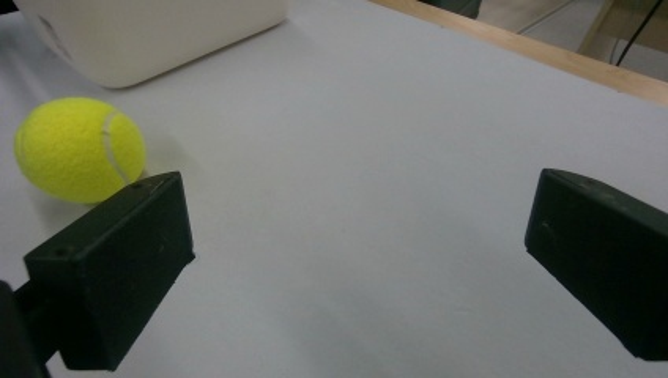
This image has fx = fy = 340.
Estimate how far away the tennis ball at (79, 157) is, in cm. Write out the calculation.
Physical size ≈ 6.2 cm
Edges: (79, 98), (79, 202)
Apparent size = 202 - 98 = 104 px
Distance = focal length × physical size / apparent size = 340 × 6.2 / 104 = 20.3 cm
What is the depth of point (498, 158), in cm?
26.3
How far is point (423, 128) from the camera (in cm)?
28.8
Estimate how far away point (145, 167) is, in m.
0.26
